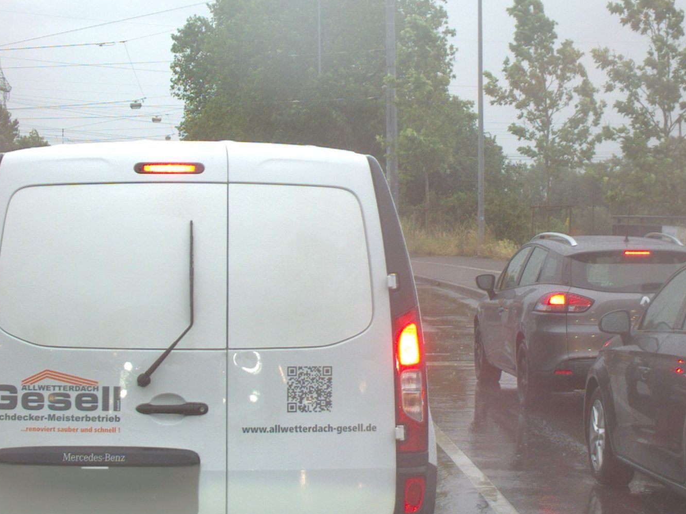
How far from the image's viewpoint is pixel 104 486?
570cm

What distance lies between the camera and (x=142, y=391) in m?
5.75

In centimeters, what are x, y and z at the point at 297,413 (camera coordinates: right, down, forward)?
(-15, 51, 578)

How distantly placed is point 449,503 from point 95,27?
1954 millimetres

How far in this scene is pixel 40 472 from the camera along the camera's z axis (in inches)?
226

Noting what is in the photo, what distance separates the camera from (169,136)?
5747 mm

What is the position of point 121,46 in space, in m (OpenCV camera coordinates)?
(-0.73, -0.69, 5.76)

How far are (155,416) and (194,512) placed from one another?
1.11ft

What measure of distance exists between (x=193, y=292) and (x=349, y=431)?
2.24 ft

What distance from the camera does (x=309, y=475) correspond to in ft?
18.9

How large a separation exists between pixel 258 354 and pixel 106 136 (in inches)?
34.3

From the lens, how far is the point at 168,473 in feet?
18.9

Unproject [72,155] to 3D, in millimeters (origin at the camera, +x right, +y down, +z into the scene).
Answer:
(-896, -335, 5819)

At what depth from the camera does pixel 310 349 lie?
5.79 m

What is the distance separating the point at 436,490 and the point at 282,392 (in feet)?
2.01

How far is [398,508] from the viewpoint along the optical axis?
5.79 m

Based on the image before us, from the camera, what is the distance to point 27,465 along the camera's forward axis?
576 cm

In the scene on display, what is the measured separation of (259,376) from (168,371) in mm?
297
